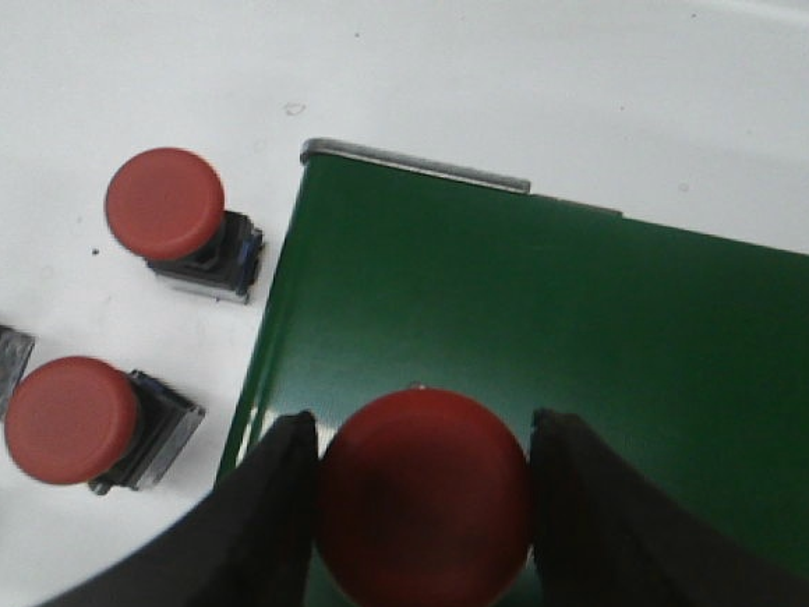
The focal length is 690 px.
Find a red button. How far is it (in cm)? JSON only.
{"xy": [165, 194], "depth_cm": 22.5}
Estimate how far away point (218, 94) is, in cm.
31.6
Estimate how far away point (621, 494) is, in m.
0.08
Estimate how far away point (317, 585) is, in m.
0.20
